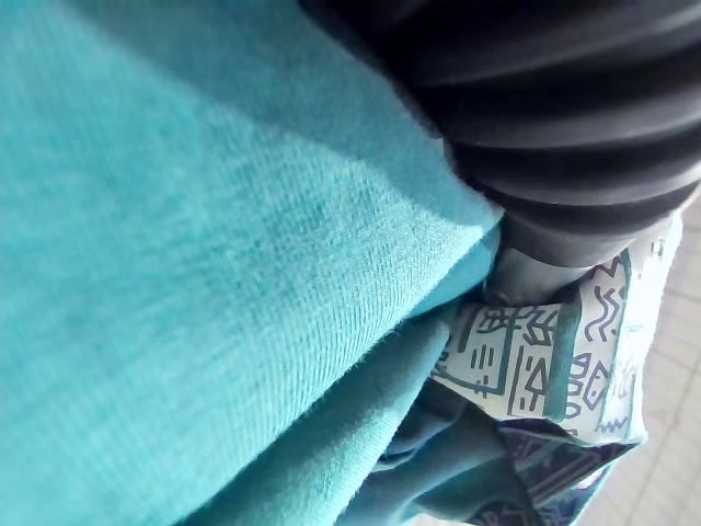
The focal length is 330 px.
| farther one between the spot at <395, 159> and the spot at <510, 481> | The spot at <510, 481>. |
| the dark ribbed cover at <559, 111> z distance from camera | 4 cm. |
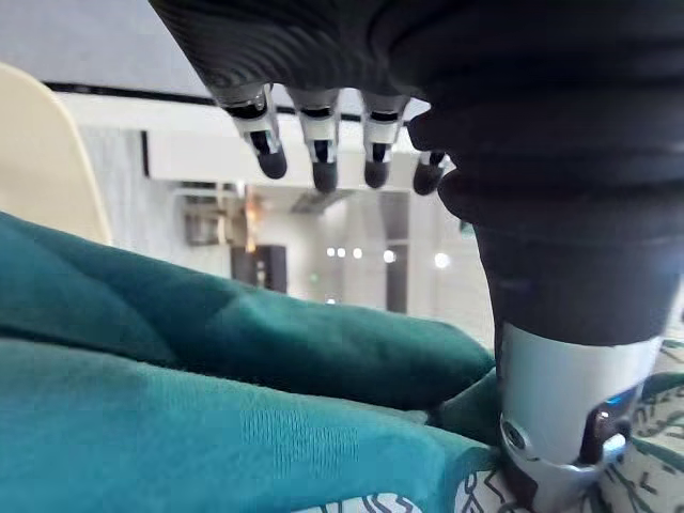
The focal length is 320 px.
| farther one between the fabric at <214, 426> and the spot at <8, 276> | The spot at <8, 276>. |
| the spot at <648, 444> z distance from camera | 7 cm. |
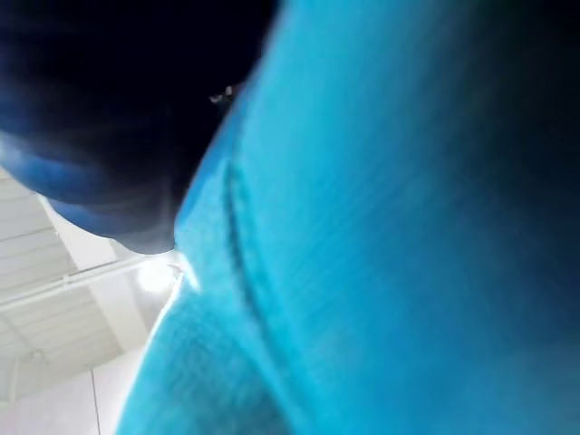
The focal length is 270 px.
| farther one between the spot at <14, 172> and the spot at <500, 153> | The spot at <14, 172>. |
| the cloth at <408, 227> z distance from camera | 5 cm. |
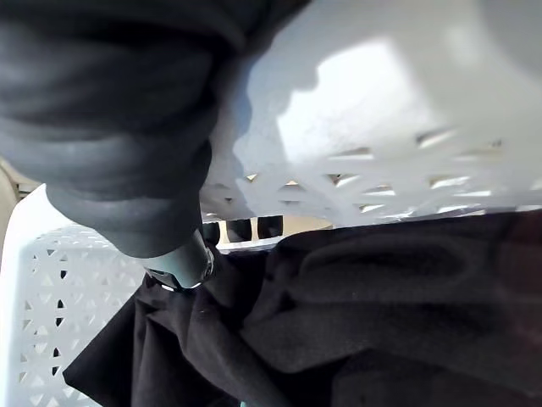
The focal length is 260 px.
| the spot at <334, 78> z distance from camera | 6 cm. |
